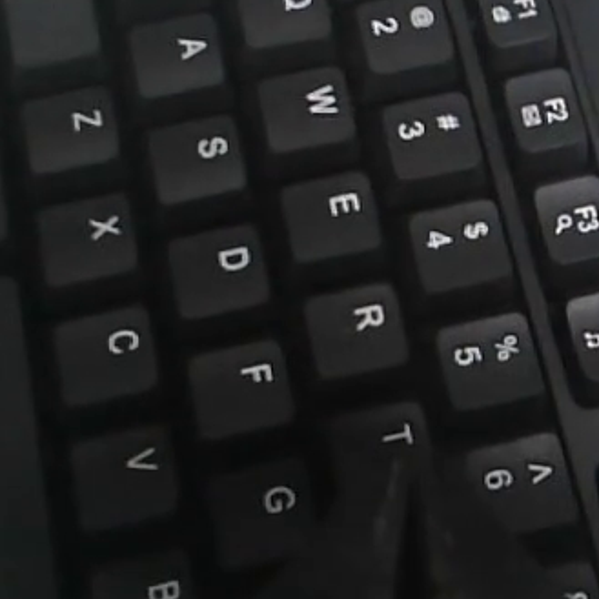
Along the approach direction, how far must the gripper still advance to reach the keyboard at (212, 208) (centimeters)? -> 4.1 centimeters
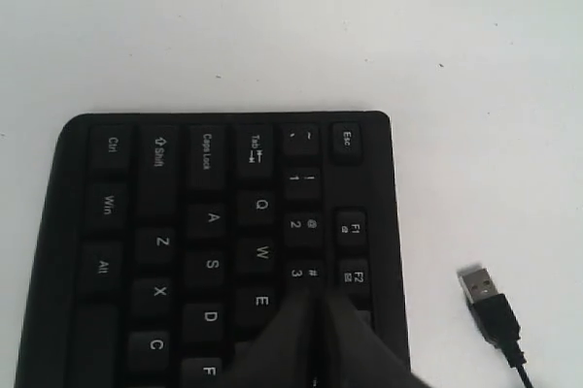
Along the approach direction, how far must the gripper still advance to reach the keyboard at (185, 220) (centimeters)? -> 7.4 centimeters
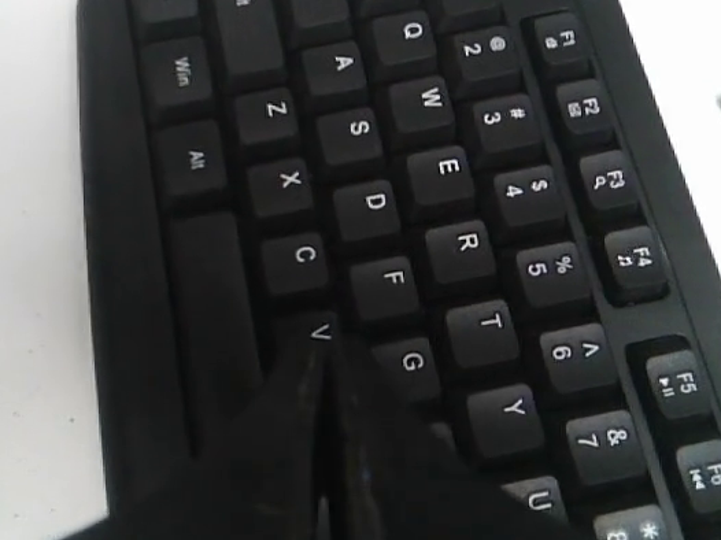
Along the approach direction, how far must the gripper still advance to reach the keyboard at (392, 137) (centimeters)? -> 6.2 centimeters
